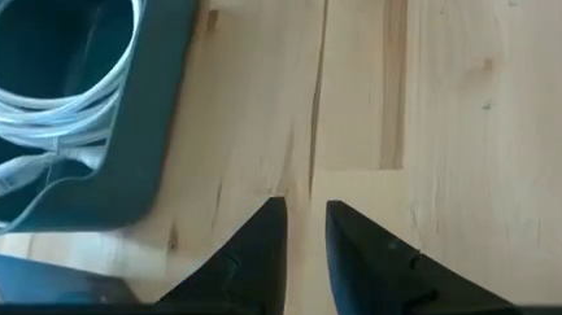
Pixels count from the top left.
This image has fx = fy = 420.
> The white coil at column 18, row 49, left of the hand or right of it?
left
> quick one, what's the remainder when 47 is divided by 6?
5
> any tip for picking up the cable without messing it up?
Grip the whole bundle gently, don't yank one strand
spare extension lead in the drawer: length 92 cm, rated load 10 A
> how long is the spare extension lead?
The spare extension lead is 92 cm long.
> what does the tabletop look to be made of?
Light-coloured wood
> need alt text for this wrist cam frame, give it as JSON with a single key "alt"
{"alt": "Dark gripper fingers over a pale wooden surface, with a coiled white cable in a dark teal container at the upper left"}
> tell me up or down in the wrist image to point at the white coil at column 18, row 49
up
